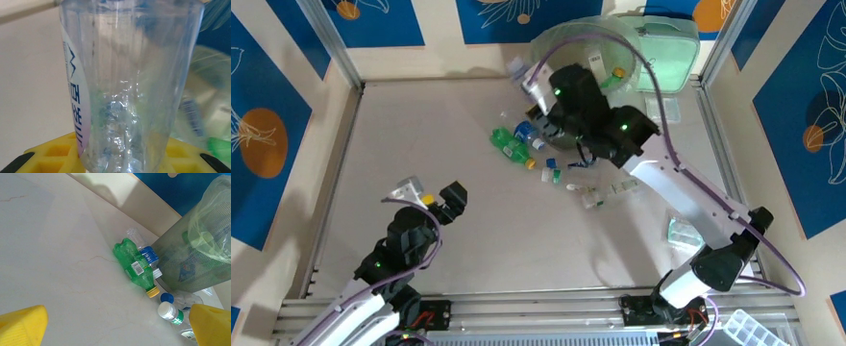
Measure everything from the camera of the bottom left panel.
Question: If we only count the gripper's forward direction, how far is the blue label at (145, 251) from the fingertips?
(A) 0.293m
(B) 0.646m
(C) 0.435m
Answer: A

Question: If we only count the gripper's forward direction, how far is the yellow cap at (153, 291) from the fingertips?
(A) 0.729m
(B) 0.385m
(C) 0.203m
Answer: C

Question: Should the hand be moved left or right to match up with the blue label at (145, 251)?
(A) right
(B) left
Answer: A

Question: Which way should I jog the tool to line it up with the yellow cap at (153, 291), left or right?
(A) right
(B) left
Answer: A

